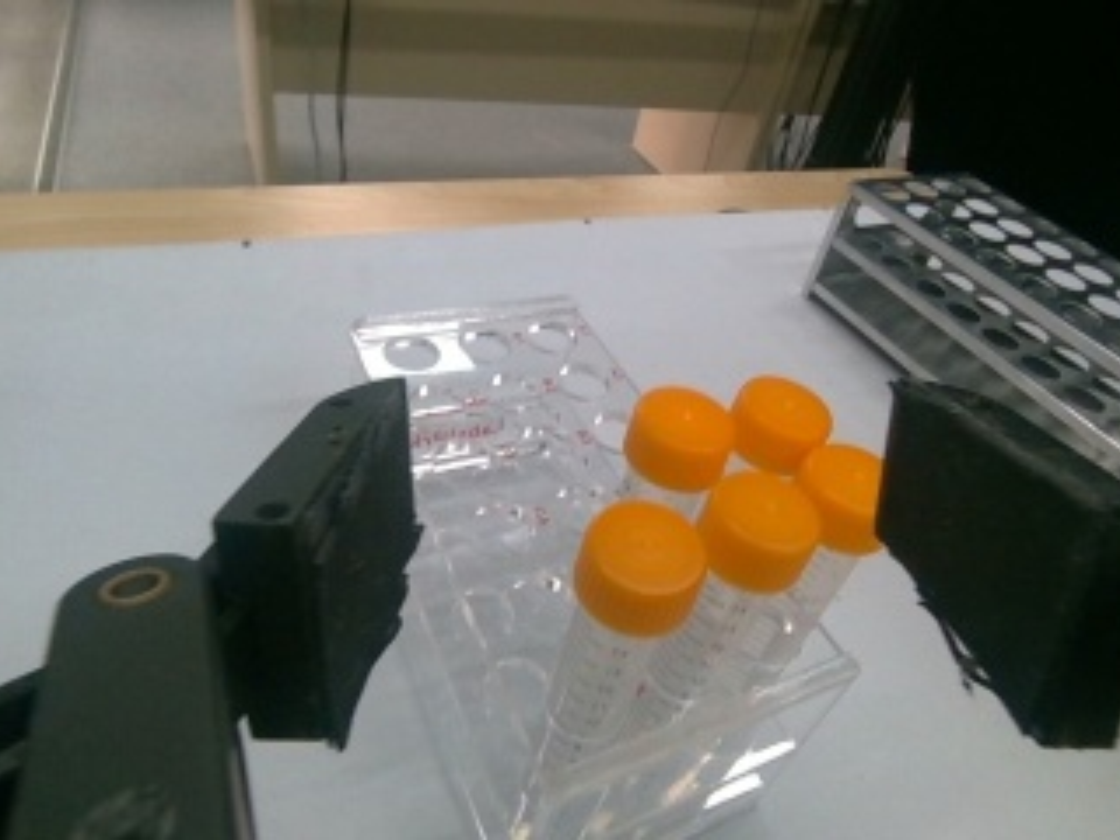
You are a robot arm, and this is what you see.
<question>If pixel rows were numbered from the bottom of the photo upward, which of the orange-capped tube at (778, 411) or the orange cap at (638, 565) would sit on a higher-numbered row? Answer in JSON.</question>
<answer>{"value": "the orange-capped tube"}</answer>
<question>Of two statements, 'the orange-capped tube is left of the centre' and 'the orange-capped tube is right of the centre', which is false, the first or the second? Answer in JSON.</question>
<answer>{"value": "the first"}</answer>
